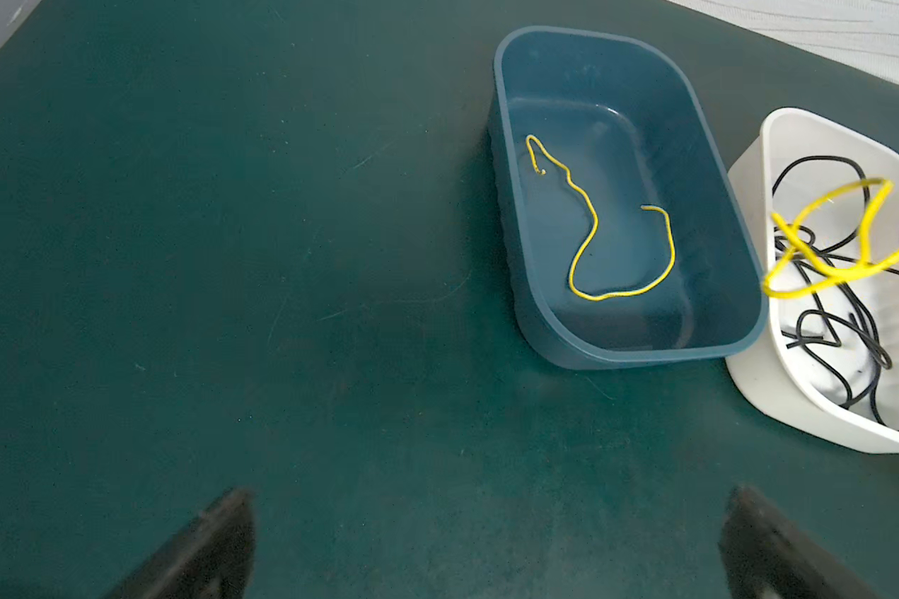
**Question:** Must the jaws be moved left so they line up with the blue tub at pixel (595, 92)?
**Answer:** no

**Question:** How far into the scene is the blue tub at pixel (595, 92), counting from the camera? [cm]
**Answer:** about 41.5 cm

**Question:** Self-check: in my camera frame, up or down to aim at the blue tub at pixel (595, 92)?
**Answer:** up

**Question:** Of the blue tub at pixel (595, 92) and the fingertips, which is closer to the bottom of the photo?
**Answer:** the fingertips

